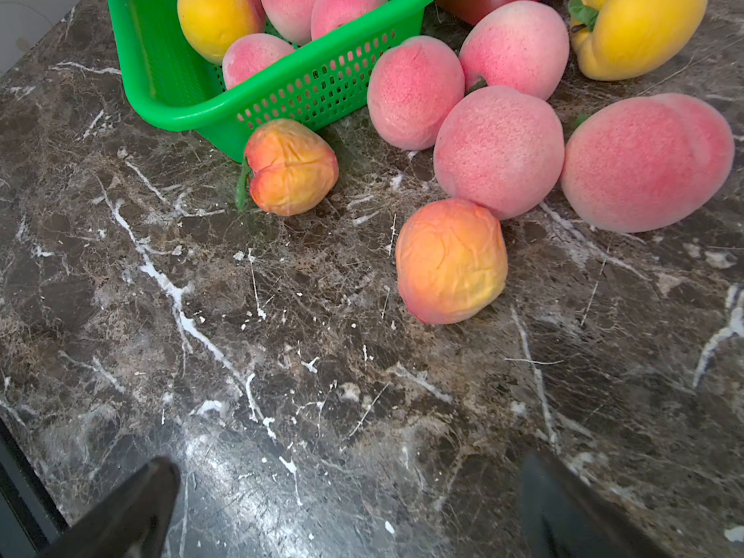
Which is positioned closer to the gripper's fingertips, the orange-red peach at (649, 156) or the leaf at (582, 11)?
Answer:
The orange-red peach
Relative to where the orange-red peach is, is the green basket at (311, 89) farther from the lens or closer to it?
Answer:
Farther
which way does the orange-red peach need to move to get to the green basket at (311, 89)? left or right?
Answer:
Left
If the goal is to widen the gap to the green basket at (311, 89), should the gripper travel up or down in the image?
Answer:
Down
